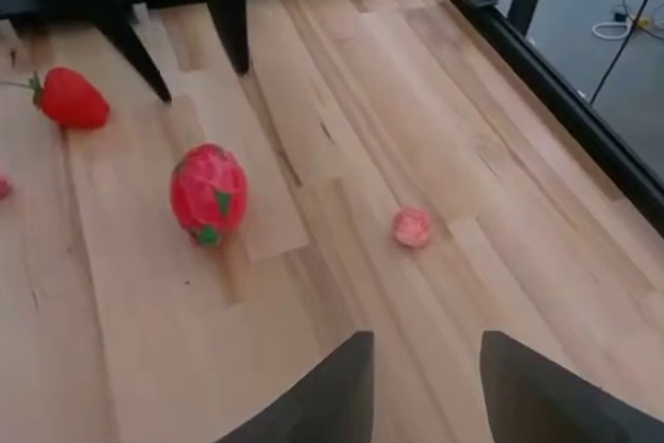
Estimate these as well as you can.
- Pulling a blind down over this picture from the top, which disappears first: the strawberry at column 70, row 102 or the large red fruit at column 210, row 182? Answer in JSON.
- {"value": "the strawberry"}
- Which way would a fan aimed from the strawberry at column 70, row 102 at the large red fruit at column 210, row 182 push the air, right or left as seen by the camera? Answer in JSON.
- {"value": "right"}
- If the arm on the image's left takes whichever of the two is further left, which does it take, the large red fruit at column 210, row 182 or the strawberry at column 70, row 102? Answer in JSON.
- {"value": "the strawberry"}
